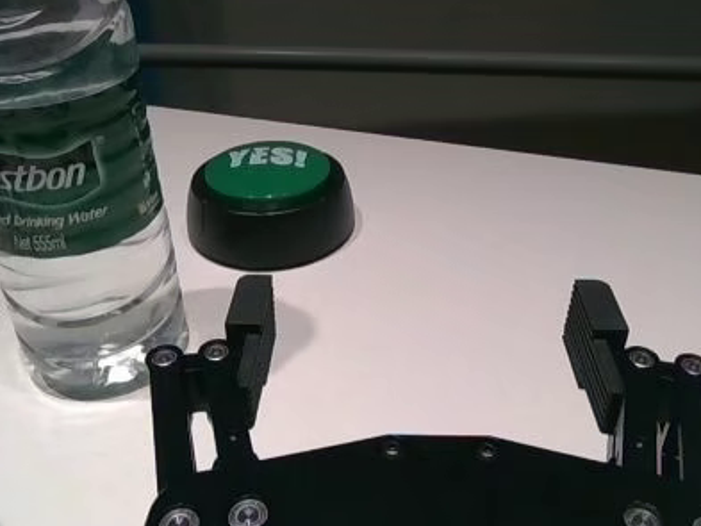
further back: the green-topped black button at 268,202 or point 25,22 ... green-topped black button at 268,202
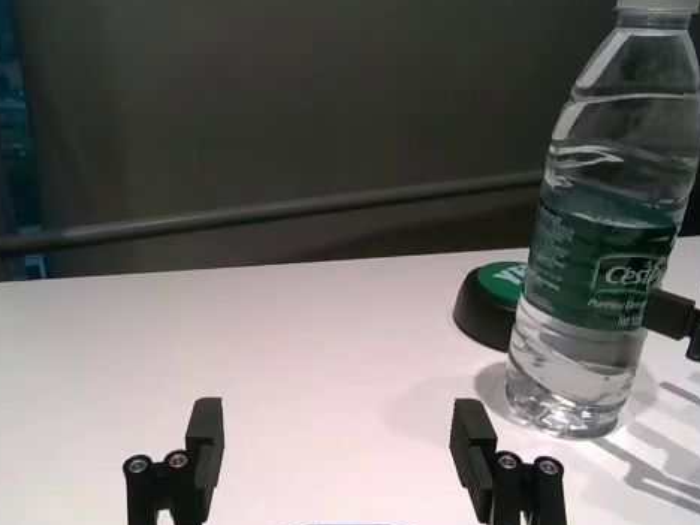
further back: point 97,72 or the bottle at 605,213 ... point 97,72
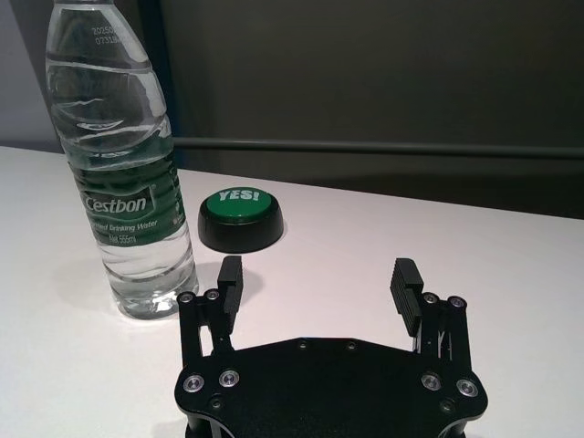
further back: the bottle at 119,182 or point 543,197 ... point 543,197
